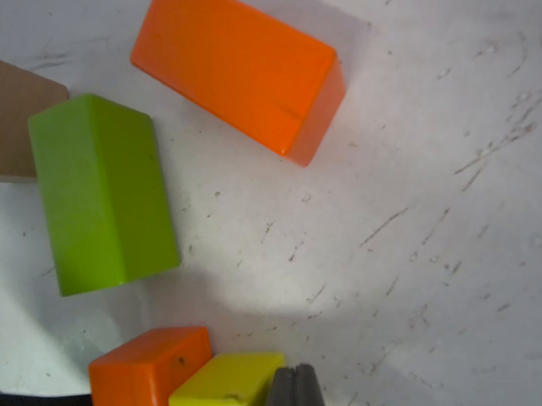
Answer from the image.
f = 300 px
Depth estimate for the spot at pixel (476, 197), please. In cm, please.
about 9.0 centimeters
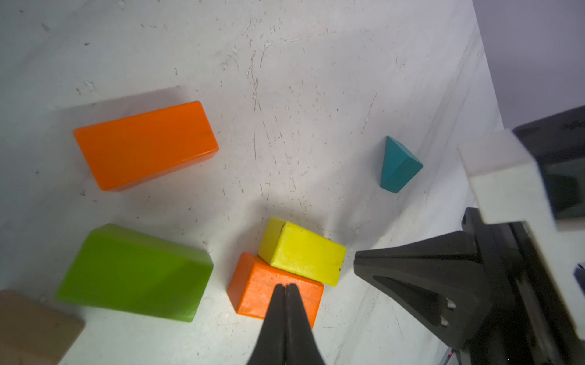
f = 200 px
Depth estimate for the spot at pixel (94, 198), please. In cm, please.
about 11.8 centimeters
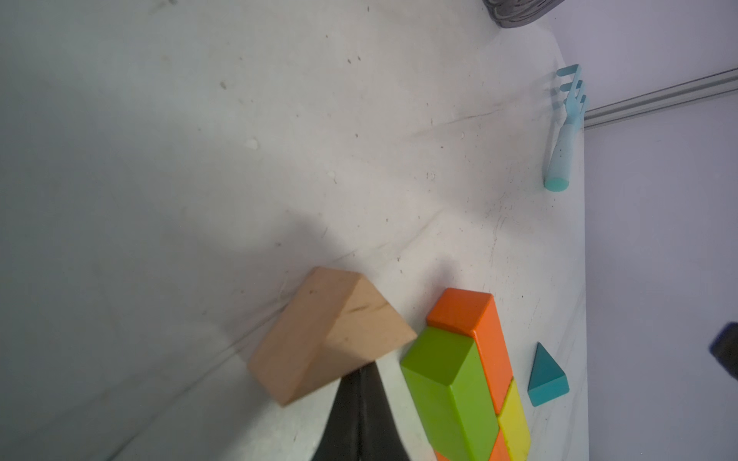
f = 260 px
Depth estimate for the spot at pixel (318, 68), please. In cm, please.
about 10.9 centimeters
